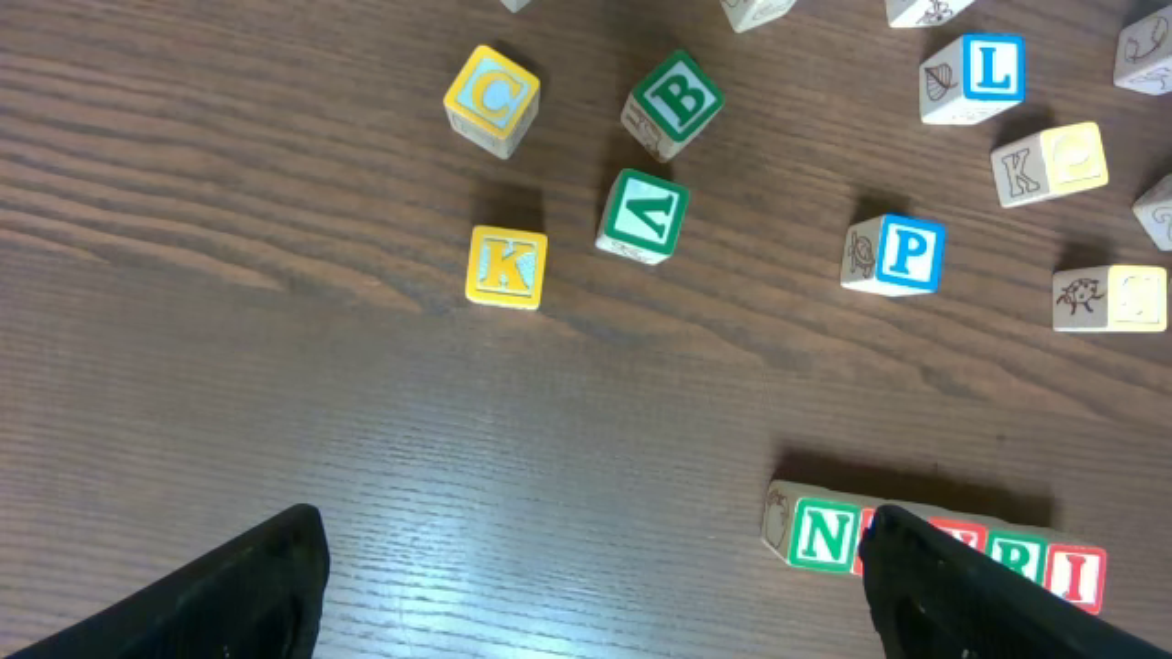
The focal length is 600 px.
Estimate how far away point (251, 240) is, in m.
0.258
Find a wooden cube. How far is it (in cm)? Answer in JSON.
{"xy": [1112, 295], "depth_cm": 26.9}
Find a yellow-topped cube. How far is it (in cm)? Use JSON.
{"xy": [506, 255], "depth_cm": 24.0}
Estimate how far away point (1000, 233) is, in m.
0.297
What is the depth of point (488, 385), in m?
0.268
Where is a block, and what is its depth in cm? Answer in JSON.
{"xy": [495, 94], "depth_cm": 24.1}
